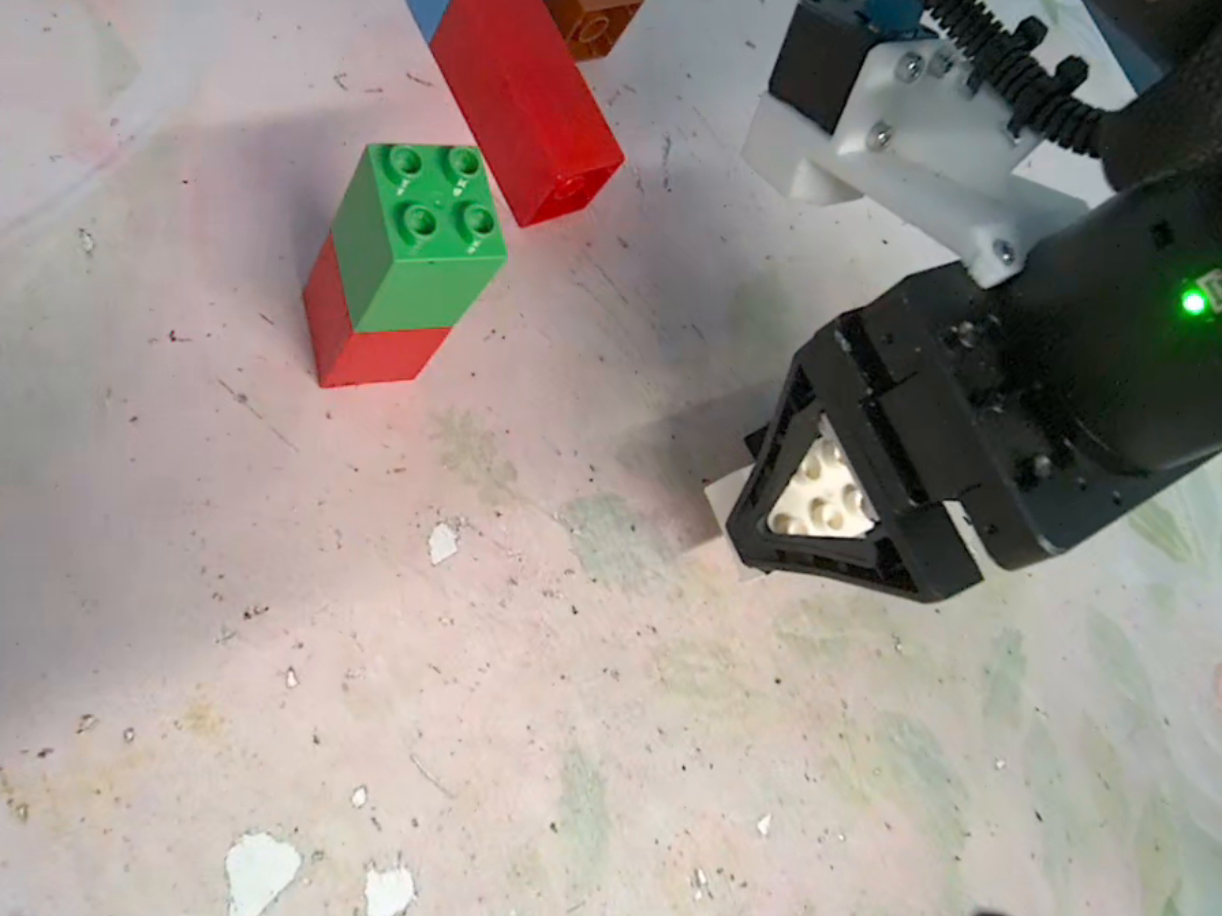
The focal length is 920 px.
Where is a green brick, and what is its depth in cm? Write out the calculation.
Pixel: (415, 231)
Opposite edges: (414, 146), (424, 328)
Apparent size = sqrt((424 - 414)^2 + (328 - 146)^2) = 182 px
True size: about 4.7 cm
Distance = focal length * true size / apparent size = 920 * 4.7 / 182 = 23.8 cm
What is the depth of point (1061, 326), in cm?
19.3
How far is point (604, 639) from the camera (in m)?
0.297
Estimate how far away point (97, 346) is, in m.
0.264
